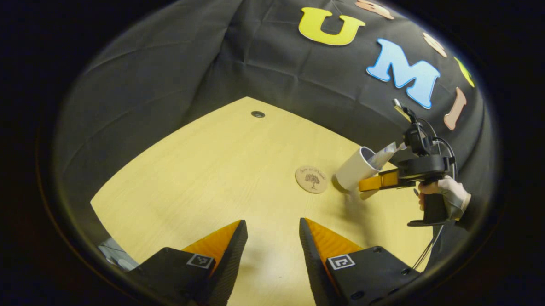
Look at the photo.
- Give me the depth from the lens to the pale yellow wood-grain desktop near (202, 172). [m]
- 0.29 metres
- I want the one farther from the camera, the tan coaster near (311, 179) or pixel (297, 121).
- Pixel (297, 121)
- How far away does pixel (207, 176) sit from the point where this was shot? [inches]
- 11 inches
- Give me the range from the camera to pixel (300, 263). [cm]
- 19 centimetres
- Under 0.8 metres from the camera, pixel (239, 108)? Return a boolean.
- True
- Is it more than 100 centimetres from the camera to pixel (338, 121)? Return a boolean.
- False
